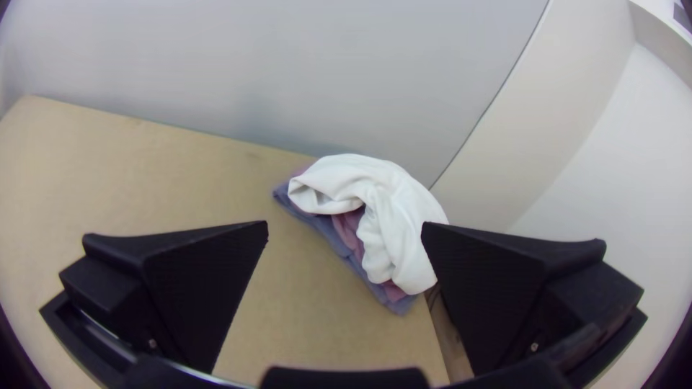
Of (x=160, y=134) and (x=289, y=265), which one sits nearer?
(x=289, y=265)

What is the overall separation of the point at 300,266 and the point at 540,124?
984mm

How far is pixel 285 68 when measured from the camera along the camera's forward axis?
47.8 cm

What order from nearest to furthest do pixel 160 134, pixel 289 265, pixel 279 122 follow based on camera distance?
pixel 289 265 < pixel 160 134 < pixel 279 122

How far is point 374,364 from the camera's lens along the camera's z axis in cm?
26.1

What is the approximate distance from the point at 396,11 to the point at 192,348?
1.838ft

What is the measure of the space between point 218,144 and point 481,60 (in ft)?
2.214

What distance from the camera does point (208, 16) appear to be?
0.362 m

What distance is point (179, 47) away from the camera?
0.379 m

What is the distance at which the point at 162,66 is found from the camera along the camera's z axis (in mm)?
391

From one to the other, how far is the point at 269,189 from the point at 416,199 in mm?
258

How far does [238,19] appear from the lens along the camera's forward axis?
0.384 meters

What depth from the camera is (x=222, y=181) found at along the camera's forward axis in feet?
1.322

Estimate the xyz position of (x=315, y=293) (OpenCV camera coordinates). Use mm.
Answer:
(-45, 186, 323)

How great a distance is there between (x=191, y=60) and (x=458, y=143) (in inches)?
30.14

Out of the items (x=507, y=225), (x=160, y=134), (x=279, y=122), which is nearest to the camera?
(x=160, y=134)

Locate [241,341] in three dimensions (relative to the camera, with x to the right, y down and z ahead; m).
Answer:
(-0.129, 0.216, 0.226)

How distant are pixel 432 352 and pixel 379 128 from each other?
0.521 m

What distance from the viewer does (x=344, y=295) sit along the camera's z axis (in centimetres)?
33.7

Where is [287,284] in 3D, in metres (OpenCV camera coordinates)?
(-0.085, 0.170, 0.317)

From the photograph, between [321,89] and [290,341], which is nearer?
[290,341]

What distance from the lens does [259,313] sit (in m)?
0.266

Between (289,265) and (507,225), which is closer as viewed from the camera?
(289,265)
